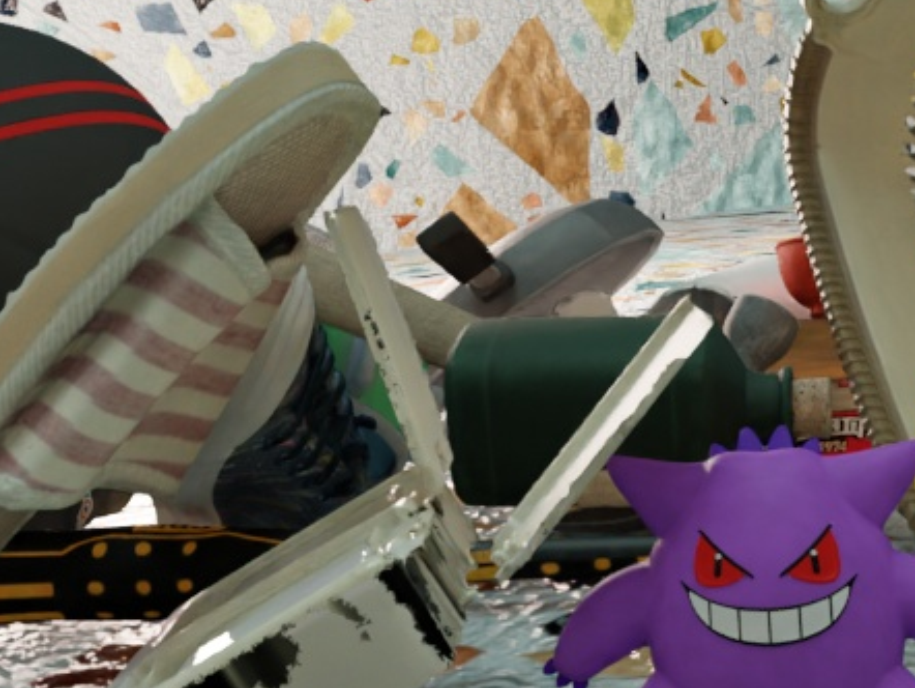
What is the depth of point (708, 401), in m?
0.645
